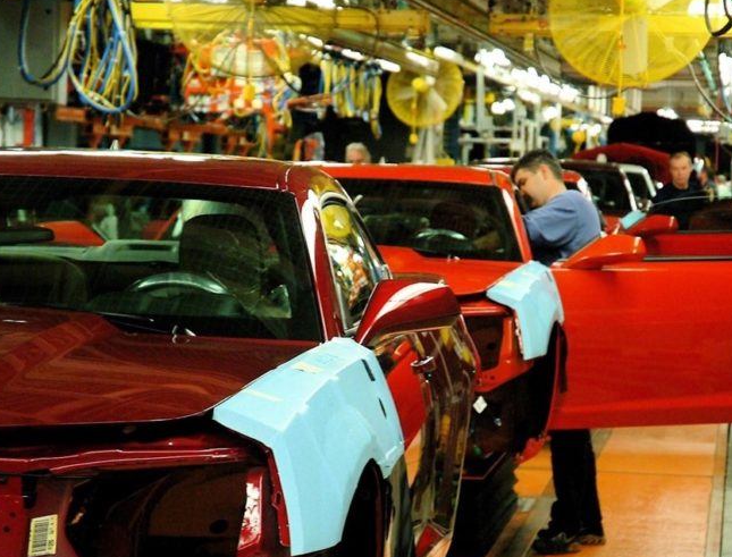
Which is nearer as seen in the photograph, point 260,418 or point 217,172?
point 260,418

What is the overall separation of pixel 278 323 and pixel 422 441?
26.3 inches

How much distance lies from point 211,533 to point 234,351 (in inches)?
21.4

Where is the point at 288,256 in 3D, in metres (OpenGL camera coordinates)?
(-0.20, 0.05, -4.37)

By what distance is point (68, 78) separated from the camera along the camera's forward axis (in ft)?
47.3

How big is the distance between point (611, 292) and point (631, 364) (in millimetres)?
328

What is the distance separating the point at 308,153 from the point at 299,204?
17.5 meters

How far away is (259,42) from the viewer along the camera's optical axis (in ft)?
41.4

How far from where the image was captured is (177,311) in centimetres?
422

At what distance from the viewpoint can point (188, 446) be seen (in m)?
3.23

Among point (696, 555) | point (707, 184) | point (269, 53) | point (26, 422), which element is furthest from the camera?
point (707, 184)

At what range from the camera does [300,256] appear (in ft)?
14.3

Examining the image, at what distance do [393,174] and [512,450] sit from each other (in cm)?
182

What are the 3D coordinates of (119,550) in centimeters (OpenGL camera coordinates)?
(-49, -54, -340)

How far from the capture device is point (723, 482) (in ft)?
30.5

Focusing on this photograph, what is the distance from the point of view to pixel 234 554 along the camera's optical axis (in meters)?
3.46

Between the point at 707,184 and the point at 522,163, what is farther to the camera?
the point at 707,184

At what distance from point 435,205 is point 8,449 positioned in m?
5.22

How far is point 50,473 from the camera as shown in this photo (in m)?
3.17

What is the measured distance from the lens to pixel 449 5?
1740 centimetres

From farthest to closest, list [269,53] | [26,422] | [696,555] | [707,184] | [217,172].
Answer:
[707,184] → [269,53] → [696,555] → [217,172] → [26,422]

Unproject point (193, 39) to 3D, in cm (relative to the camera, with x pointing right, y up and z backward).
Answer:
(-125, 174, -1252)

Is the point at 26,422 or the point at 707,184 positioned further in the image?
the point at 707,184
